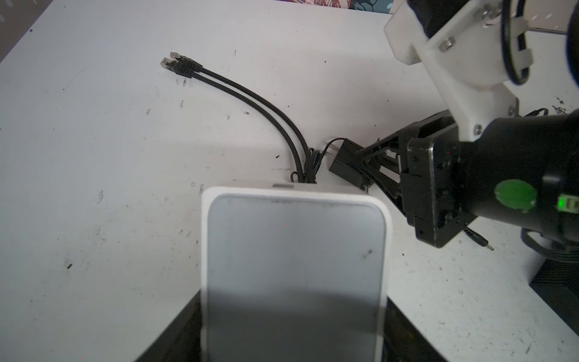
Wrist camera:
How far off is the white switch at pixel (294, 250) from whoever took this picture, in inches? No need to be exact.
The white switch at pixel (294, 250) sits about 3 inches away.
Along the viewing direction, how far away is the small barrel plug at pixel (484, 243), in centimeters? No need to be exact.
Looks like 22 centimeters.
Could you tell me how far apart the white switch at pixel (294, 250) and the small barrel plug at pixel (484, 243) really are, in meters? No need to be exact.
0.26 meters
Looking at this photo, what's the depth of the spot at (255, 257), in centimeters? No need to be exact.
I'd say 7 centimeters.
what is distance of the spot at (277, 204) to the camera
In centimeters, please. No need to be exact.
It's about 7 centimeters away.
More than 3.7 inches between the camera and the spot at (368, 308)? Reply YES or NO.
NO
